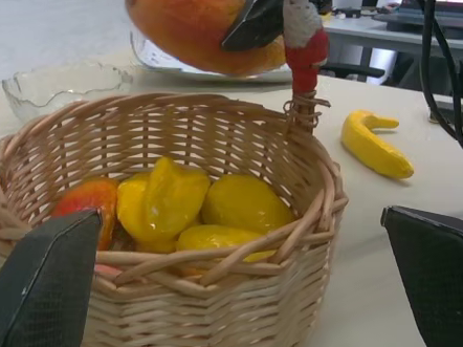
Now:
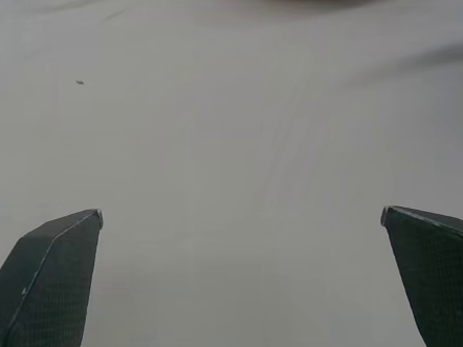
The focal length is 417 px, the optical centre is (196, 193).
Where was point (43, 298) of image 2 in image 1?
on the gripper
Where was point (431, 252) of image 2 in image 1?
on the gripper
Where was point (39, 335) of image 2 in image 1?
on the gripper
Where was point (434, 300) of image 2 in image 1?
on the gripper
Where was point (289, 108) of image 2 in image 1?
hidden
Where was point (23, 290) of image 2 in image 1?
on the gripper
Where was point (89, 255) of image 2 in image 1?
on the gripper
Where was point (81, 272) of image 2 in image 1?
on the gripper
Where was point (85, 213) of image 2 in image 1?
on the gripper
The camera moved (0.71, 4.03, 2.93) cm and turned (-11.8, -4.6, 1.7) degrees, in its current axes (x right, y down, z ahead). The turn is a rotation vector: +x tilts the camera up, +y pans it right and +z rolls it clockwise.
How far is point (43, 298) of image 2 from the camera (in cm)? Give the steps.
Same point in image 1: it moves with the camera, so can't triangulate
Depth by eye: about 6.7 cm
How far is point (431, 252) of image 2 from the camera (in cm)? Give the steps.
Same point in image 1: it moves with the camera, so can't triangulate
Depth by eye: about 8.3 cm
